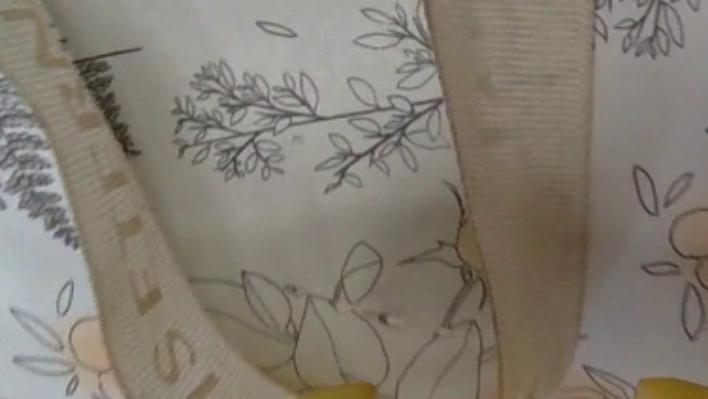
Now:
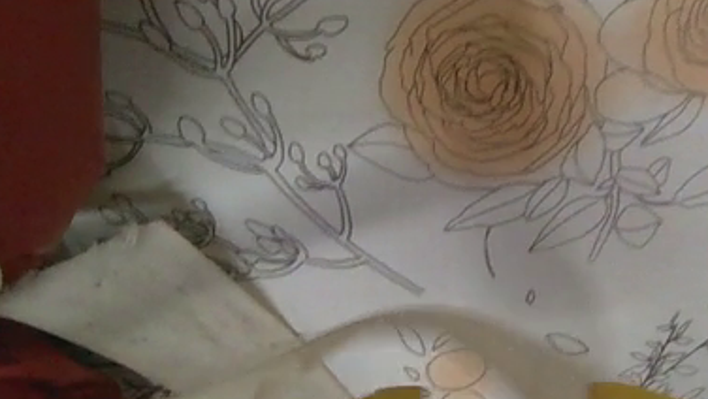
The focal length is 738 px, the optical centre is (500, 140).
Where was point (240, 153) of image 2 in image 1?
out of view
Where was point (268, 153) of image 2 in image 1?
out of view
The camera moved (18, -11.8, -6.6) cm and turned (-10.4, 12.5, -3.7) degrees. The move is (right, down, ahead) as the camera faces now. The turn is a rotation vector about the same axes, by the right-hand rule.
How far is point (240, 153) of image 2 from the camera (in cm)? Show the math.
In image 1: out of view, so can't triangulate
Depth by eye ≈ 13.4 cm
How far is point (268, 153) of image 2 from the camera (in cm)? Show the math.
In image 1: out of view, so can't triangulate
Depth by eye ≈ 13.4 cm
